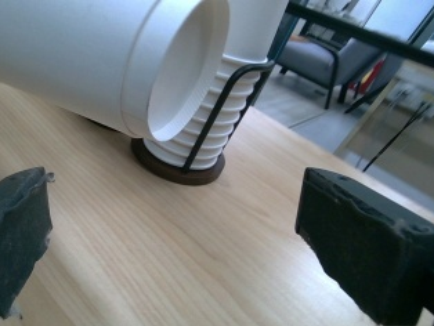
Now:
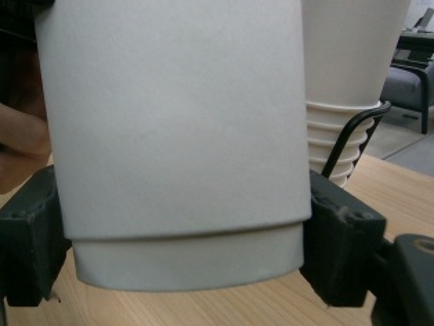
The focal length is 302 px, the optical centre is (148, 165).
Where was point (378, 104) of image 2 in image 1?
[264, 60]
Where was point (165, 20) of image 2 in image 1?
out of view
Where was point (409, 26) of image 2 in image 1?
[338, 9]
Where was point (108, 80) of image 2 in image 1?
out of view
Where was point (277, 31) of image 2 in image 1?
out of view
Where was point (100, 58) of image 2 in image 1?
out of view
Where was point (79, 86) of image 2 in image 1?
out of view
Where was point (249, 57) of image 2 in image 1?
out of view
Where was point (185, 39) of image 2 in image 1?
out of view
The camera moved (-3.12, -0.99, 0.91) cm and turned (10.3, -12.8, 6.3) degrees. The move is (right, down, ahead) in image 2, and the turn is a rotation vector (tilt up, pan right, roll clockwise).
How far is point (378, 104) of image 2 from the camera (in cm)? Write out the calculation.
Match in image 1: (264, 60)
Lens distortion: small
Corrected for the turn = (264, 60) rotated by (-10.3, 12.8, -6.3) degrees = (331, 93)
Shift in x = 331 - 378 = -47 px
Pixels from centre = 331 - 148 = 183 px
Depth = (focal length × move right - pixels from centre × move ahead) / shift = (302 × (-3.12) - 183 × 0.91) / (-47) = (-942.24 - 166.53) / (-47) = -1108.77 / (-47) = 23.6 cm
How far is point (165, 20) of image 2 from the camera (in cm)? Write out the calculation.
Match in image 1: out of view, so can't triangulate
Depth ≈ 5.8 cm
